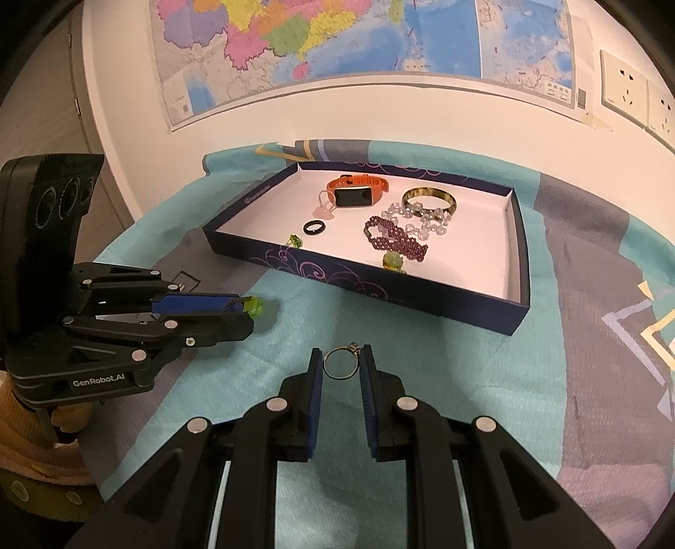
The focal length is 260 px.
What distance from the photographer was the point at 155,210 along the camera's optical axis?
0.402 m

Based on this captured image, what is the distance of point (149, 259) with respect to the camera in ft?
0.911

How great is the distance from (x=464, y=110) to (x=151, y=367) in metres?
0.404

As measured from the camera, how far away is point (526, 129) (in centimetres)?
22.0

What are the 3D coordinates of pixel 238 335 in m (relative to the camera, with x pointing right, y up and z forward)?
(-0.059, -0.025, 0.141)

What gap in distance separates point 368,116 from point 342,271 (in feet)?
0.951

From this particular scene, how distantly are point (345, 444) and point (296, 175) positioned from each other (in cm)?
34.2

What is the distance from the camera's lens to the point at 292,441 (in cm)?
6.7

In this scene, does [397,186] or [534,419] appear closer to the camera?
[534,419]

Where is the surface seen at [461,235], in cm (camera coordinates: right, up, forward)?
(11.7, 5.3, 22.3)

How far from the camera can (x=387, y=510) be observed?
90 mm

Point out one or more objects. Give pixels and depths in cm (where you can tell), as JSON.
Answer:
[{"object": "tray", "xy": [371, 292], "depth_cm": 18.2}, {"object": "thin metal ring", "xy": [341, 364]}]

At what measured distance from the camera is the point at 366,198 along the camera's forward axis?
0.874 ft

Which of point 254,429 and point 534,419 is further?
point 534,419

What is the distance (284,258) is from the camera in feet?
0.666

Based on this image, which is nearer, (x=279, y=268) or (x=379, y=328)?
(x=379, y=328)

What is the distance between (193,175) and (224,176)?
0.273 metres

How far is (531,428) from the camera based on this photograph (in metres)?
0.101
